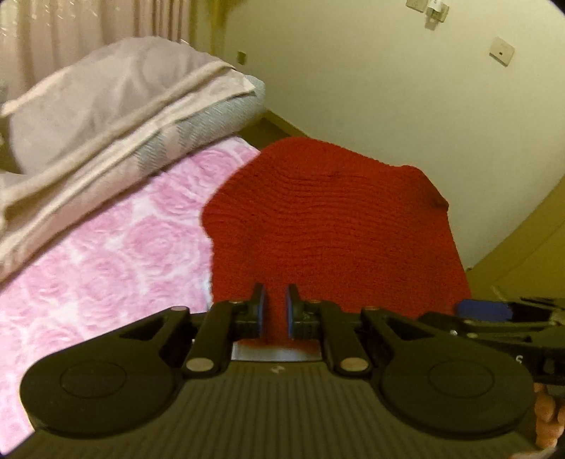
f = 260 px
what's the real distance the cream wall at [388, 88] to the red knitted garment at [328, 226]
about 49.3 in
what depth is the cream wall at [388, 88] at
about 44.0 in
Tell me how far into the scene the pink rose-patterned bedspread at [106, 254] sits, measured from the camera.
about 16.4 in
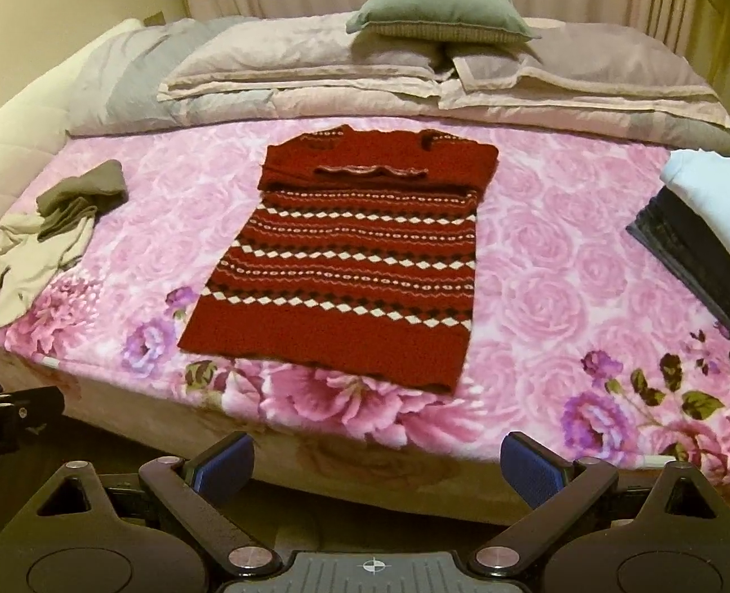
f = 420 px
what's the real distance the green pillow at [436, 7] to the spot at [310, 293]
about 29.3 in
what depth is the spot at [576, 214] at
about 28.6 in
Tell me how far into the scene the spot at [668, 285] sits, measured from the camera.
about 23.6 in
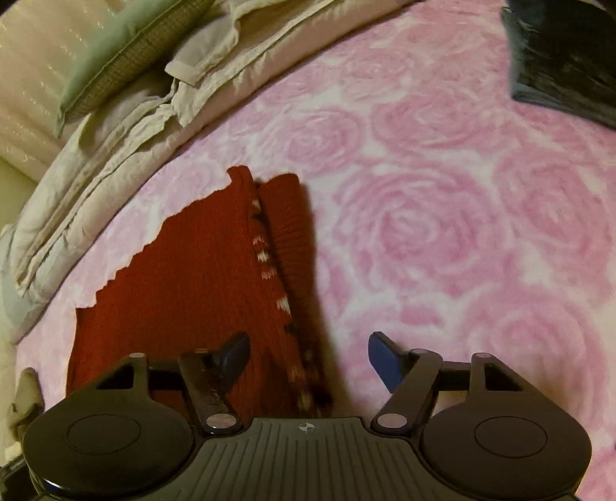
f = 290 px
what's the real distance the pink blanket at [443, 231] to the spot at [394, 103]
about 6.8 in
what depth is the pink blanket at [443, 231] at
about 8.2 in
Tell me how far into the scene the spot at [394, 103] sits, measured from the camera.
about 11.4 in
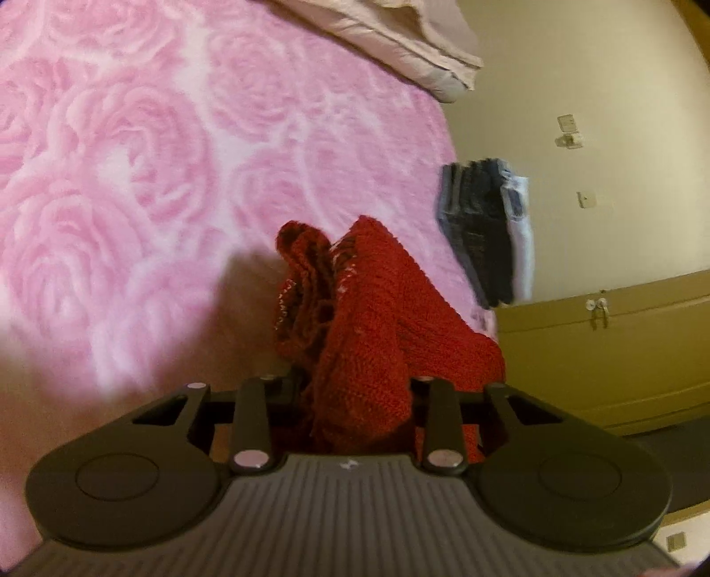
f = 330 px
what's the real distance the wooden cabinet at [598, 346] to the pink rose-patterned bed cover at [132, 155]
about 76.7 in
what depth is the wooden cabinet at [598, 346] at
about 53.9 in
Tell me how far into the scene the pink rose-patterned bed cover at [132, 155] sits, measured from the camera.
about 7.2 in
